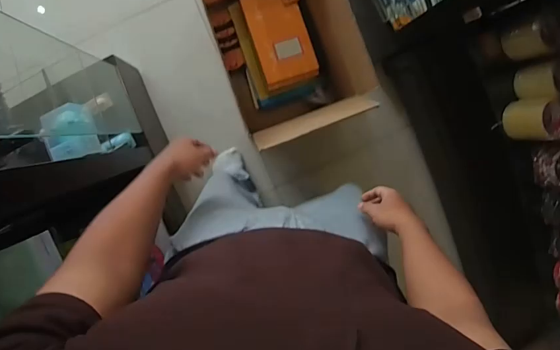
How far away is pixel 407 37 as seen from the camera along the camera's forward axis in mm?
1122

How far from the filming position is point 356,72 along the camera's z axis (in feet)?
3.562

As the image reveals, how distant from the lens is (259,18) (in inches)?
49.38

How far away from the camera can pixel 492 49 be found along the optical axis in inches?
34.74

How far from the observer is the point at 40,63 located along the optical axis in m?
1.220

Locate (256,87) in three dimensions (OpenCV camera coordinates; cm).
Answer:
(-7.9, -30.1, 137.1)

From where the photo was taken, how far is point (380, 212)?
0.704 m

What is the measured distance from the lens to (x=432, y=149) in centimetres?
134.2

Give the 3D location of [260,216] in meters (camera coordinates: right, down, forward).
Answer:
(-0.031, 0.066, 0.636)

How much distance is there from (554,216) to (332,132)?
789 mm

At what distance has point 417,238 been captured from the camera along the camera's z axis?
590 millimetres

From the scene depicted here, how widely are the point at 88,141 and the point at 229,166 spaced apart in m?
0.589

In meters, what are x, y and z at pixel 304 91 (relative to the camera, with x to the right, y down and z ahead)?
(0.083, -0.282, 1.352)

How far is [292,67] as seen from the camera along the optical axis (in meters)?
1.280
